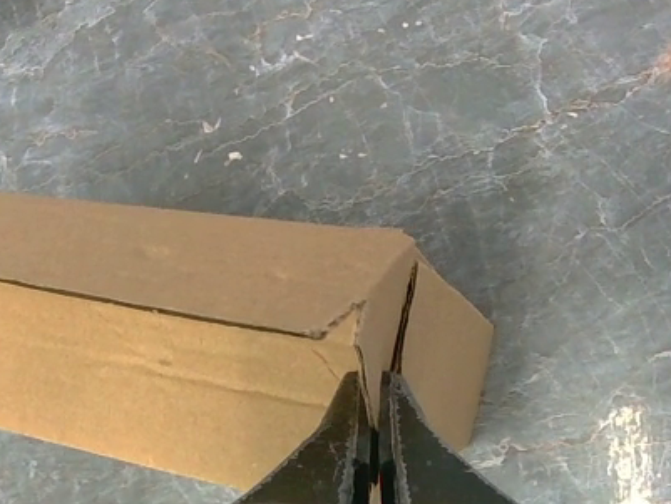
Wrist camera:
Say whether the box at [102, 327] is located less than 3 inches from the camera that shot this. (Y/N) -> N
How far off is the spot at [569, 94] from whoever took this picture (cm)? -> 32.4 centimeters
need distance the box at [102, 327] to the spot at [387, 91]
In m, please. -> 0.232 meters
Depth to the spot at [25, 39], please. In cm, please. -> 44.3 centimeters
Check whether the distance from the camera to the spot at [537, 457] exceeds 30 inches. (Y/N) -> N
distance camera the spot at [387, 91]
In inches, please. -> 14.0 inches
